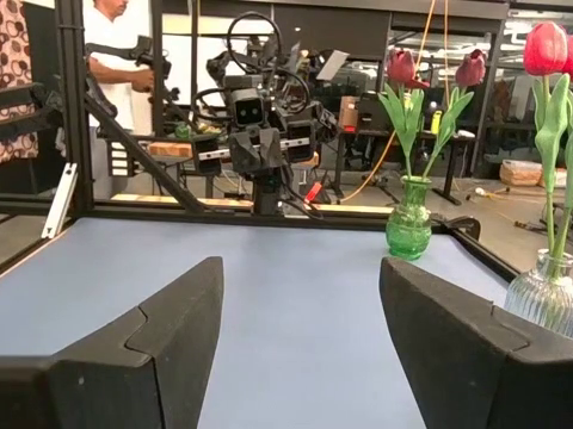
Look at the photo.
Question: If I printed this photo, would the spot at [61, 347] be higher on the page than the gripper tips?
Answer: No.

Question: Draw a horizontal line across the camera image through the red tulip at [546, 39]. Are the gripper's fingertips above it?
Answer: No.

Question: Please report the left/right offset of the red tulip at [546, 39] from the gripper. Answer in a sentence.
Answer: The left/right gap between the gripper fingers and the red tulip at [546, 39] measures 0.235 m right.

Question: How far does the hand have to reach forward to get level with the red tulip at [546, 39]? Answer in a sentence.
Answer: The along-axis distance from the fingertips to the red tulip at [546, 39] works out to 0.285 m.

